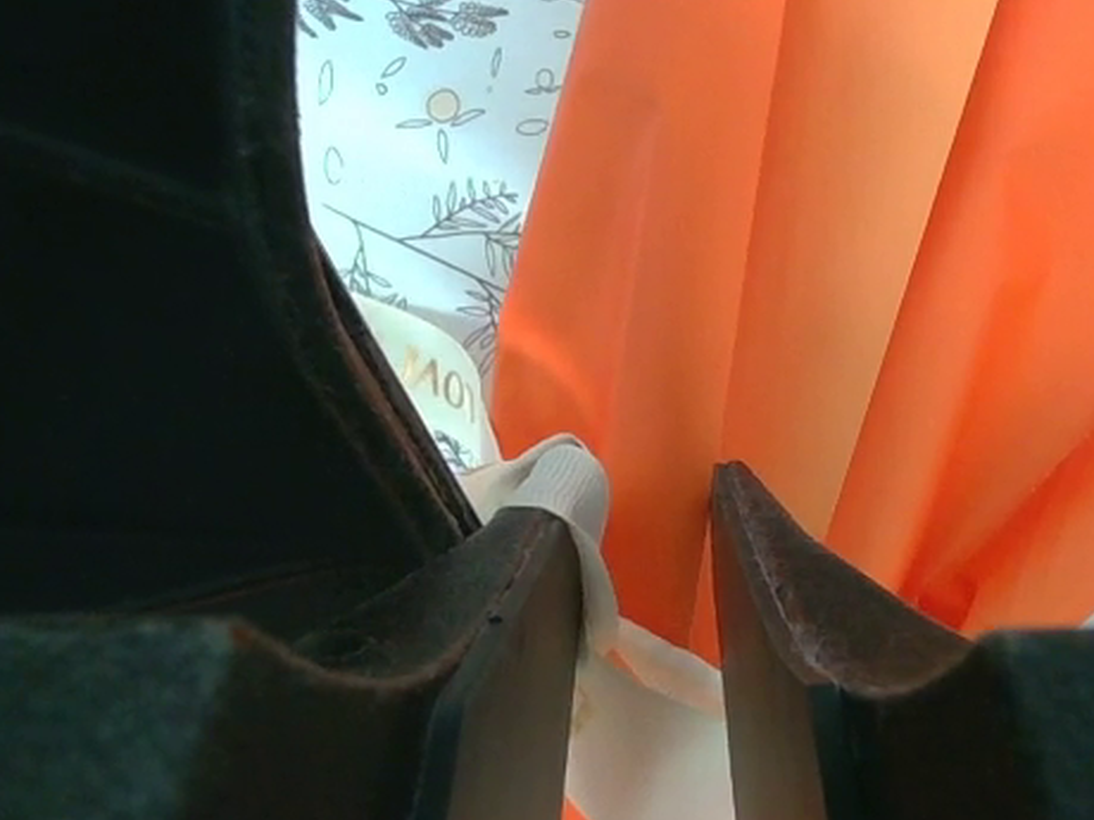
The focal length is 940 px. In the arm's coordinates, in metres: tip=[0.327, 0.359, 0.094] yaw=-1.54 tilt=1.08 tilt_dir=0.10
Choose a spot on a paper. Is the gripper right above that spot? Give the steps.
Paper: pixel (1009, 222)
Spot straight below the gripper: (648, 481)
Offset right in the picture ≈ 0.069 m
Offset up in the picture ≈ 0.055 m
Picture right, in the arm's axes = (cos(yaw), sin(yaw)) = (cos(-1.54), sin(-1.54)) = (0.031, -1.000)
Picture up, in the arm's axes = (-sin(yaw), cos(yaw)) = (1.000, 0.031)
Move = offset right × picture right + offset up × picture up = 0.069 × (0.031, -1.000) + 0.055 × (1.000, 0.031) = (0.057, -0.067) m
Target = tip + move = (0.327, 0.359) + (0.057, -0.067) = (0.384, 0.292) m
Length of the move = √(0.057² + (-0.067)²) = 0.088 m
Lined up (within 0.02 m)? 0.088 ≥ 0.02, so no
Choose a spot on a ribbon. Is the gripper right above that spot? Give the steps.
Ribbon: pixel (652, 757)
Spot straight below the gripper: (648, 481)
Offset right in the picture ≈ 0.002 m
Offset up in the picture ≈ -0.041 m
Picture right, in the arm's axes = (cos(yaw), sin(yaw)) = (cos(-1.54), sin(-1.54)) = (0.031, -1.000)
Picture up, in the arm's axes = (-sin(yaw), cos(yaw)) = (1.000, 0.031)
Move = offset right × picture right + offset up × picture up = 0.002 × (0.031, -1.000) + (-0.041) × (1.000, 0.031) = (-0.041, -0.003) m
Target = tip + move = (0.327, 0.359) + (-0.041, -0.003) = (0.286, 0.356) m
Length of the move = √((-0.041)² + (-0.003)²) = 0.041 m
Lined up (within 0.02 m)? 0.041 ≥ 0.02, so no
